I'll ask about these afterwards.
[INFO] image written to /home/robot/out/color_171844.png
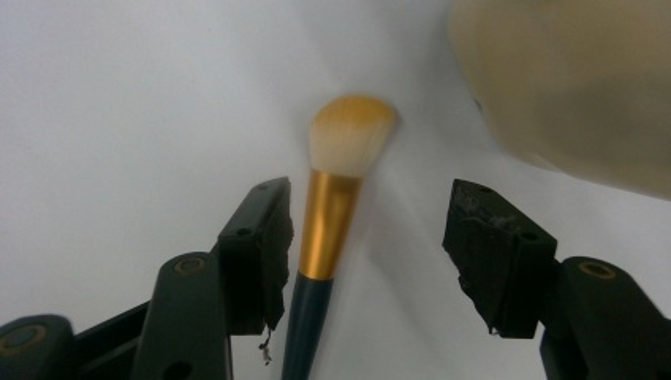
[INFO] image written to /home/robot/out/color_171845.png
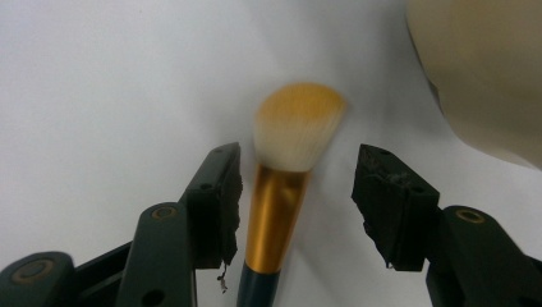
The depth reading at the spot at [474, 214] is 6.6 cm.
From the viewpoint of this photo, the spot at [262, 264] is 11.4 cm away.
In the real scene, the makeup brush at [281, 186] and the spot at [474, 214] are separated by 6.0 cm, point to point.
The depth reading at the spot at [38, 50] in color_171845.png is 10.3 cm.
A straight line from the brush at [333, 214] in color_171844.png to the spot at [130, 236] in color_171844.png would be 9.4 cm long.
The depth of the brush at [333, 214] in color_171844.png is 14.3 cm.
